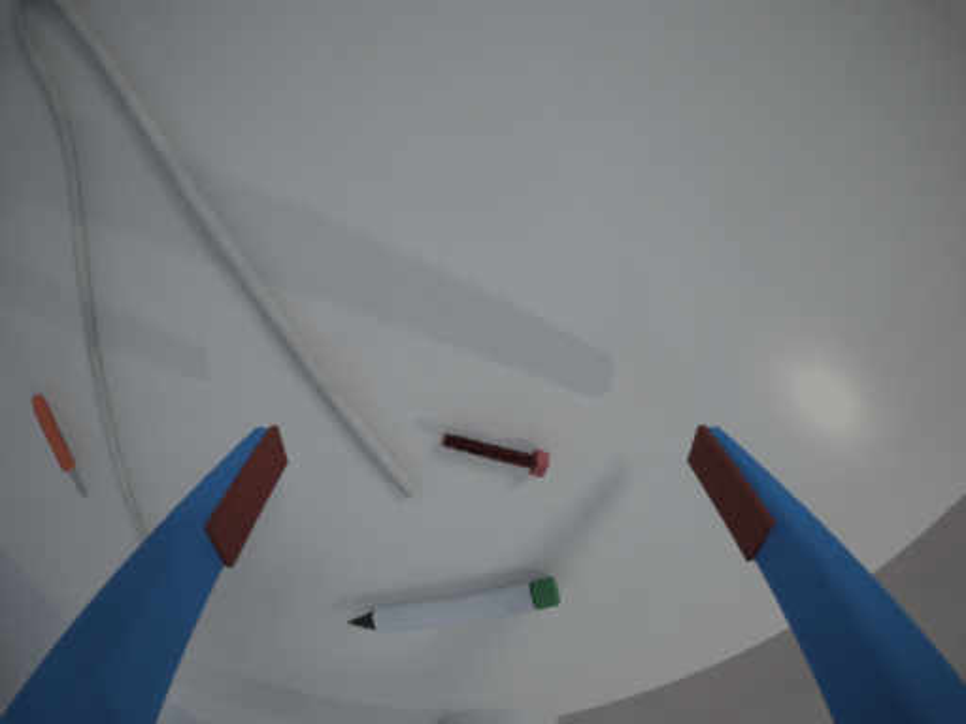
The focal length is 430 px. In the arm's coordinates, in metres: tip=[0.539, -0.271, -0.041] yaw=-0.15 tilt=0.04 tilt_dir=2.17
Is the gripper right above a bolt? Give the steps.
Bolt: pixel (499, 451)
Going straight down, the gripper lands at: (490, 409)
Error right in the picture ≈ 0.003 m
Error up in the picture ≈ -0.012 m
Picture right, in the arm's axes = (cos(yaw), sin(yaw)) = (cos(-0.15), sin(-0.15)) = (0.989, -0.149)
Picture up, in the arm's axes = (-sin(yaw), cos(yaw)) = (0.149, 0.989)
Move = error right * picture right + error up * picture up = 0.003 * (0.989, -0.149) + (-0.012) * (0.149, 0.989) = (0.001, -0.012) m
Target = tip + move = (0.539, -0.271) + (0.001, -0.012) = (0.540, -0.283) m
Distance to move = sqrt(0.001^2 + (-0.012)^2) = 0.012 m
Lined up (within 0.02 m)? 0.012 < 0.02, so yes
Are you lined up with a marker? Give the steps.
Marker: pixel (463, 608)
Going straight down, the gripper lands at: (490, 409)
Error right in the picture ≈ -0.009 m
Error up in the picture ≈ -0.087 m
Picture right, in the arm's axes = (cos(yaw), sin(yaw)) = (cos(-0.15), sin(-0.15)) = (0.989, -0.149)
Picture up, in the arm's axes = (-sin(yaw), cos(yaw)) = (0.149, 0.989)
Move = error right * picture right + error up * picture up = -0.009 * (0.989, -0.149) + (-0.087) * (0.149, 0.989) = (-0.022, -0.085) m
Target = tip + move = (0.539, -0.271) + (-0.022, -0.085) = (0.517, -0.356) m
Distance to move = sqrt((-0.022)^2 + (-0.085)^2) = 0.088 m
Lined up (within 0.02 m)? 0.088 >= 0.02, so no
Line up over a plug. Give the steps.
Plug: pixel (55, 440)
Going straight down, the gripper lands at: (490, 409)
Error right in the picture ≈ -0.210 m
Error up in the picture ≈ -0.028 m
Picture right, in the arm's axes = (cos(yaw), sin(yaw)) = (cos(-0.15), sin(-0.15)) = (0.989, -0.149)
Picture up, in the arm's axes = (-sin(yaw), cos(yaw)) = (0.149, 0.989)
Move = error right * picture right + error up * picture up = -0.210 * (0.989, -0.149) + (-0.028) * (0.149, 0.989) = (-0.212, 0.004) m
Target = tip + move = (0.539, -0.271) + (-0.212, 0.004) = (0.327, -0.267) m
Distance to move = sqrt((-0.212)^2 + 0.004^2) = 0.212 m
Lined up to begin with (within 0.02 m)? 0.212 >= 0.02, so no
